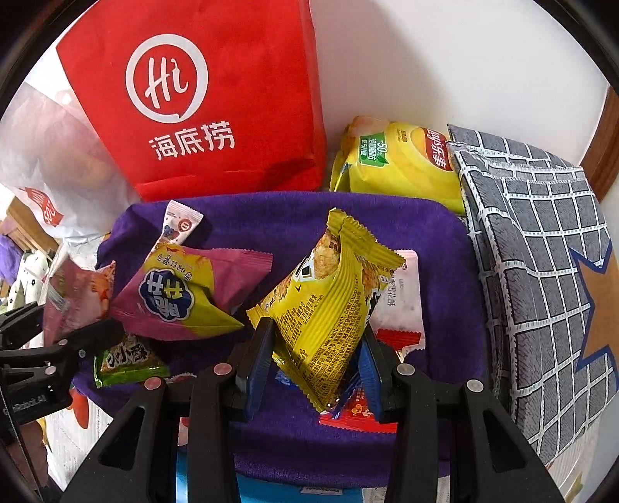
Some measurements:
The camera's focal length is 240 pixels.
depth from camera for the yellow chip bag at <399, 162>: around 197mm
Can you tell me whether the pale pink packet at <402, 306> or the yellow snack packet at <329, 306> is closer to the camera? the yellow snack packet
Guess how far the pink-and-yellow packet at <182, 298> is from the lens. around 127mm
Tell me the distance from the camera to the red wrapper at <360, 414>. around 124mm
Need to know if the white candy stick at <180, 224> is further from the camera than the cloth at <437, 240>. yes
